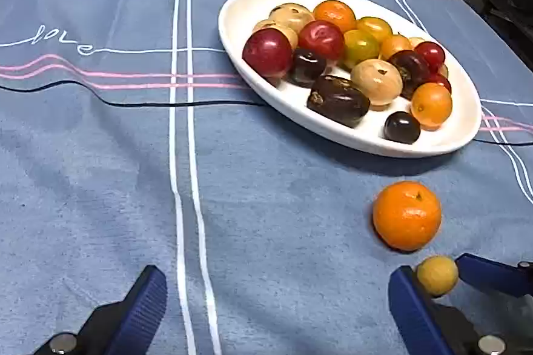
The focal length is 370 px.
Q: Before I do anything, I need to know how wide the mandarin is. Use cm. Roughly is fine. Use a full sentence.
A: To fit around the mandarin, the fingers should spread 4 cm.
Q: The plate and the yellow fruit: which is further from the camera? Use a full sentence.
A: When the plate and the yellow fruit are compared by camera distance, the farther is the plate.
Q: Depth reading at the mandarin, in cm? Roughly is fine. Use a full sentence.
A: The camera is separated from the mandarin by 21 cm.
